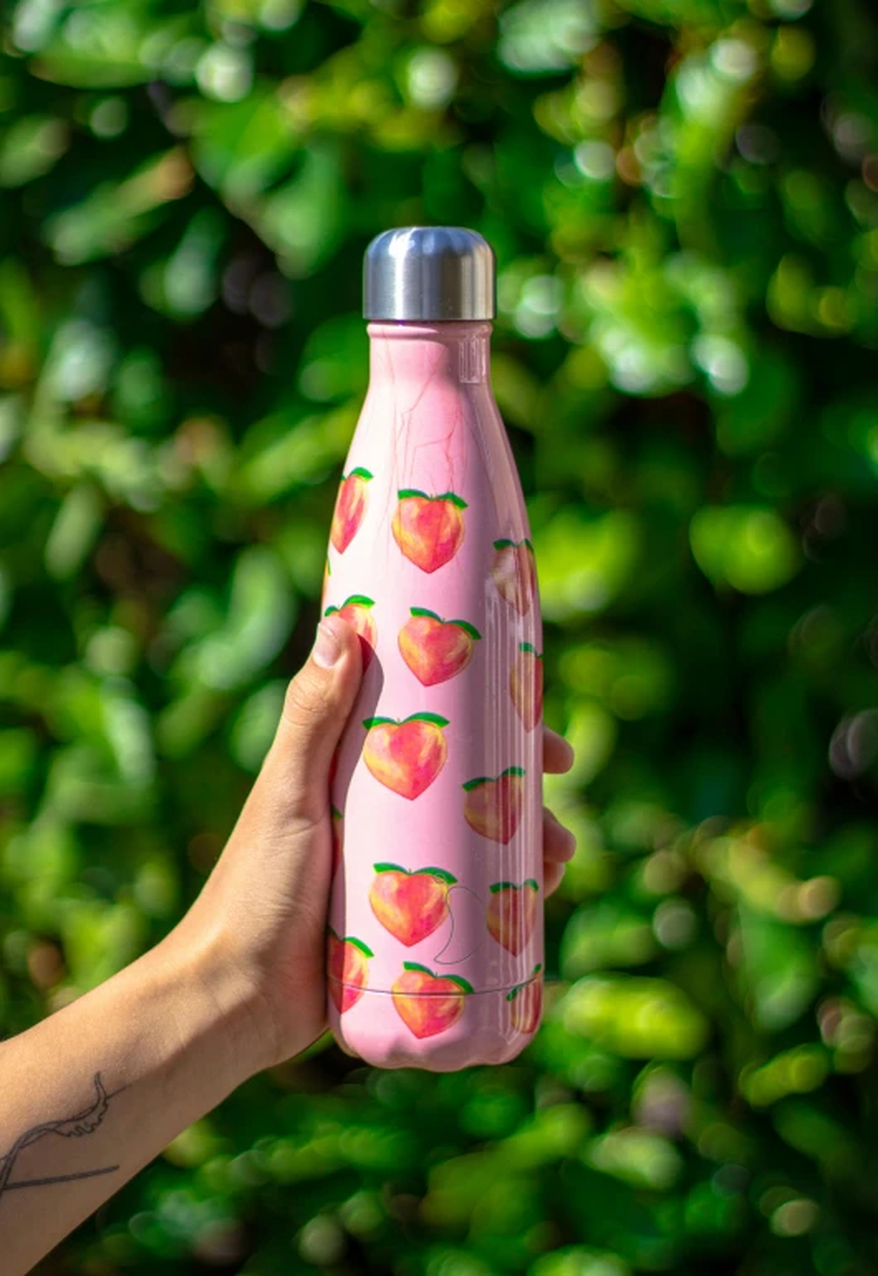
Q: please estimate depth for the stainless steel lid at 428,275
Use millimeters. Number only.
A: 772
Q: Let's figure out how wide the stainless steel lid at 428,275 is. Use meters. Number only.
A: 0.041
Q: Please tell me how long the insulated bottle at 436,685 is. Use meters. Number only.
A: 0.268
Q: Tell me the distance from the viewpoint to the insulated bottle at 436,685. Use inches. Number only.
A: 30.9
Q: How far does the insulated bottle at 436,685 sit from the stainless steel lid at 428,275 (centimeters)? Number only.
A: 12.8
